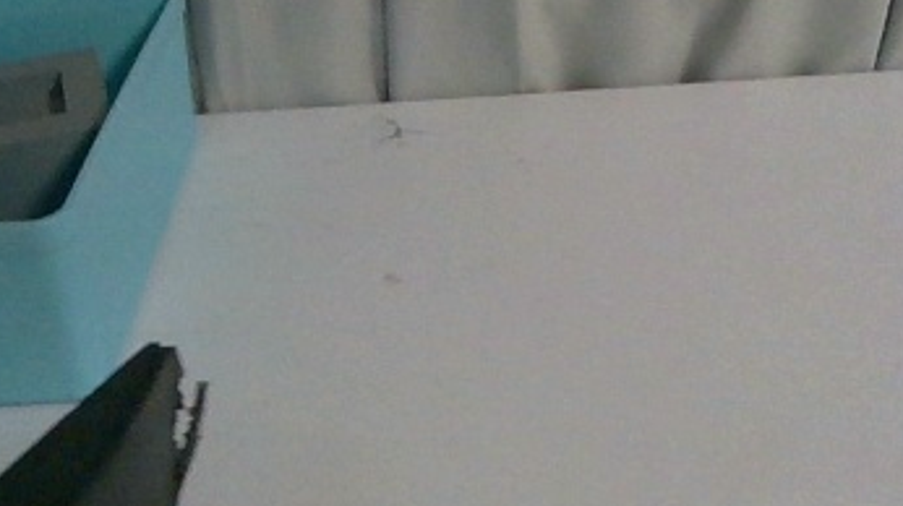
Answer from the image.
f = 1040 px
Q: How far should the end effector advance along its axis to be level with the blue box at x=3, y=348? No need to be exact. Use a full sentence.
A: The along-axis distance from the fingertips to the blue box works out to 25 centimeters.
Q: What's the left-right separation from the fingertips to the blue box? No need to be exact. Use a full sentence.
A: Compared with the fingertips, the blue box sits off to the side by 20 centimeters left.
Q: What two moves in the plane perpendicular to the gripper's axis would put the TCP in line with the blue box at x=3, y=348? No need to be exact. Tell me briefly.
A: Shift 20 centimeters left and 23 centimeters down.
